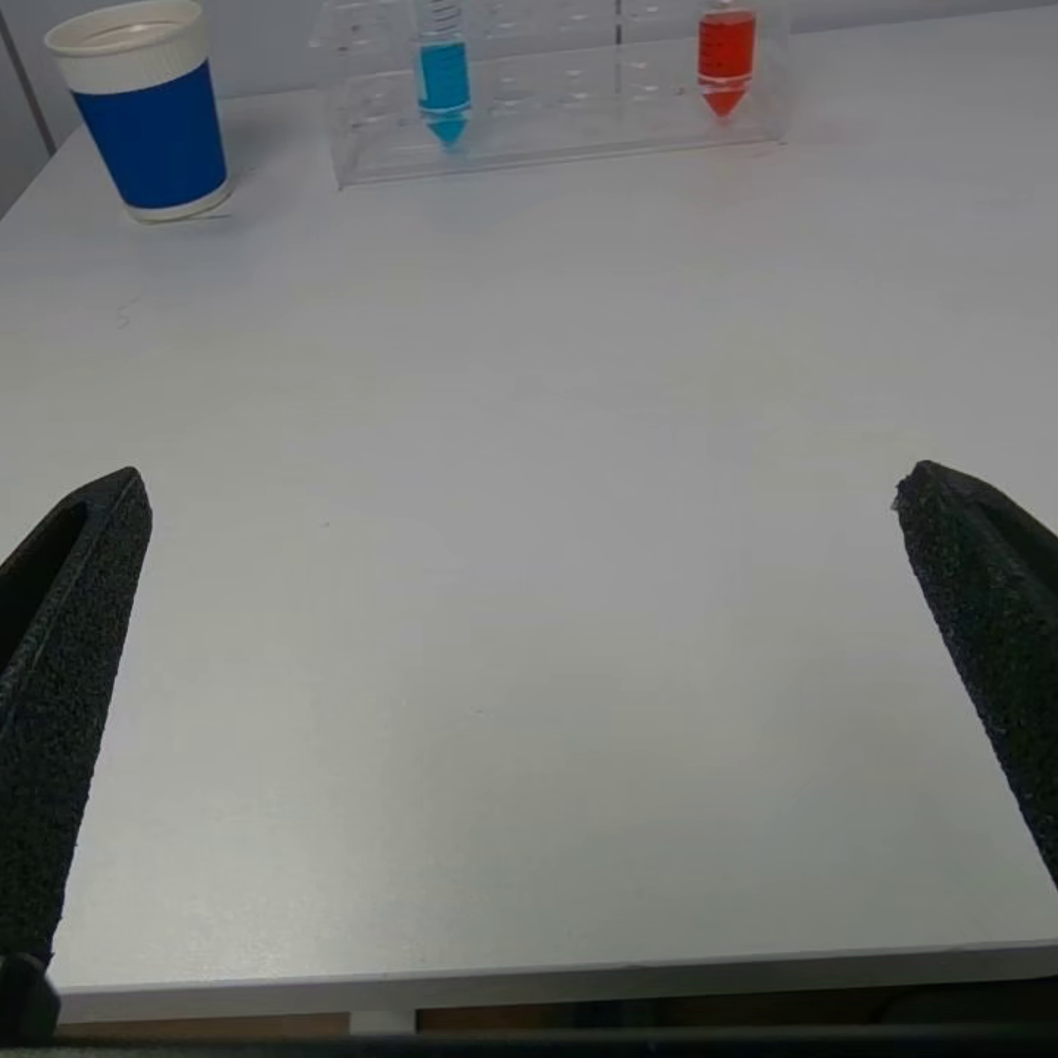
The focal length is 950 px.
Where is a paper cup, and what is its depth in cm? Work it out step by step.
Position in the image: (134, 46)
Endpoints: (86, 125), (214, 97)
Size in the image = sqrt((214 - 86)^2 + (125 - 97)^2) = 131 px
True size: about 6.4 cm
Distance from the camera = focal length * true size / size in the image = 950 * 6.4 / 131 = 46.4 cm
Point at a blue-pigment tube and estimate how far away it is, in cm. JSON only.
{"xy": [447, 122], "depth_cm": 50.9}
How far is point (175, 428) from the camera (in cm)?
36.3
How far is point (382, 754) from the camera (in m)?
0.247
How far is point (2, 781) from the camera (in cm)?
7.9
